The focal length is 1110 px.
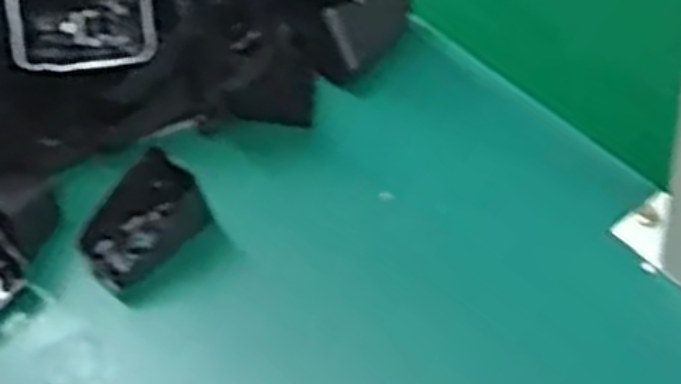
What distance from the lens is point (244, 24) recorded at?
0.661 meters

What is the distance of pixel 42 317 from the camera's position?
0.606m

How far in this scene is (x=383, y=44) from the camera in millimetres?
682

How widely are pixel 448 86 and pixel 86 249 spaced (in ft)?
0.758

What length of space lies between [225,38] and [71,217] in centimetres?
13.5

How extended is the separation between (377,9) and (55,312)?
25.9 cm

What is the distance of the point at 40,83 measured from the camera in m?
0.639

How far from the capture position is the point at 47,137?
25.50 inches

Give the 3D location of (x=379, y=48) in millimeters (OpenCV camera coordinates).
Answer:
(24, -87, 681)

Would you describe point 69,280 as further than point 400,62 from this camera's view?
No

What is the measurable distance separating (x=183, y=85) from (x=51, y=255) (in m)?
0.122

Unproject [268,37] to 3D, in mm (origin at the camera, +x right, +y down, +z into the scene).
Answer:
(-42, -91, 667)

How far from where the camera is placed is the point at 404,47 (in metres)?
0.684

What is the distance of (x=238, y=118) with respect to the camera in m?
0.681

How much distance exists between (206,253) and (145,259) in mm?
45

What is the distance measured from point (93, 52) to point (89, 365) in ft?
0.593

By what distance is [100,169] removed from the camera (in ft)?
2.141

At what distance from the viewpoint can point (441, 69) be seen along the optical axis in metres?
0.676

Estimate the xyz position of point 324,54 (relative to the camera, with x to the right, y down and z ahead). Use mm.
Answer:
(-9, -84, 684)
